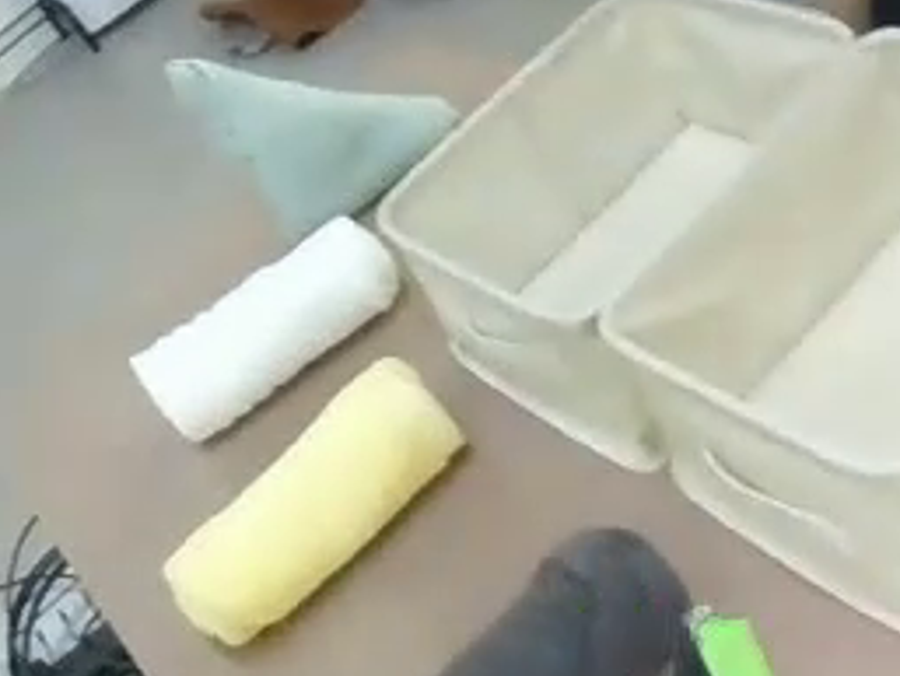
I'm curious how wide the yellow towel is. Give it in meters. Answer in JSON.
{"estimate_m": 0.077}
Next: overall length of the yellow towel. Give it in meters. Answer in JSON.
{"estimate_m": 0.213}
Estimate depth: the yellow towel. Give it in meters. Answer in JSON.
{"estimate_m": 0.818}
